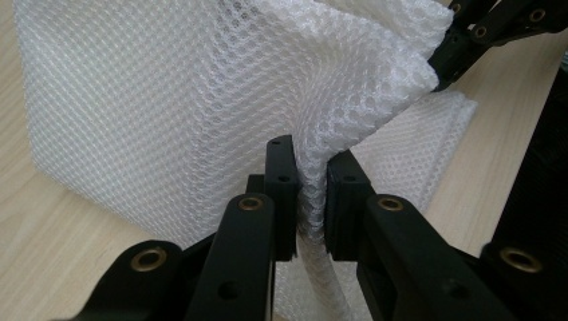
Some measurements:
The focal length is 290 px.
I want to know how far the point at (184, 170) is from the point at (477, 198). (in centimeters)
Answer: 16.3 centimetres.
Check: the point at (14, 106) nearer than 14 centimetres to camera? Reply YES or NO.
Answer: NO.
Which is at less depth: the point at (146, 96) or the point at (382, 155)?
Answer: The point at (146, 96).
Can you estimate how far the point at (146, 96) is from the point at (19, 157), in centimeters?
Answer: 12.4 centimetres.
